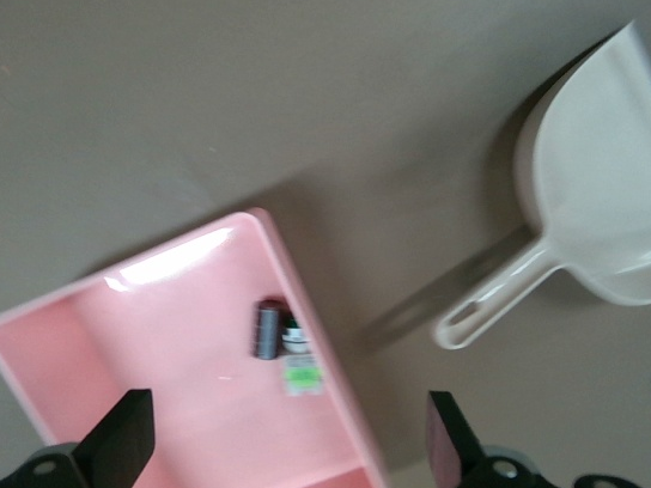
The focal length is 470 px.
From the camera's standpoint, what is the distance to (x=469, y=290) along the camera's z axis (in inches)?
17.99

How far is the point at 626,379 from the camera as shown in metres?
0.480

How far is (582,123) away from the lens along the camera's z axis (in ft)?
1.374

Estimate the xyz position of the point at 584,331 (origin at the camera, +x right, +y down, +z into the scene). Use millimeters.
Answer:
(261, 89, 469)

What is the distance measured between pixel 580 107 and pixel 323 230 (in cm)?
25.7

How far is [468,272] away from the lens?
1.486ft

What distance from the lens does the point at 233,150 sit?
425 mm

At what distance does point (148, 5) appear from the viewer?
397 millimetres

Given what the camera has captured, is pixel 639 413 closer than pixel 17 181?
No

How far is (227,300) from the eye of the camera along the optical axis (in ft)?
1.498

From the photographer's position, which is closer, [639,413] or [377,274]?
[377,274]

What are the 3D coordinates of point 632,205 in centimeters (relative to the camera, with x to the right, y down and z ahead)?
(28.8, -3.7, 43.6)

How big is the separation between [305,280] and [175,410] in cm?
20.0

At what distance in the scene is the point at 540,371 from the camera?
0.478 m

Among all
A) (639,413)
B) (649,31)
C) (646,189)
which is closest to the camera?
(649,31)

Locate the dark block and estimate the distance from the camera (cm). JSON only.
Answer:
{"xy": [266, 330], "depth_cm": 42.8}

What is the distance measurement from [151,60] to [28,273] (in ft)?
0.791

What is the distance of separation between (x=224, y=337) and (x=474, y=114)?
321 millimetres
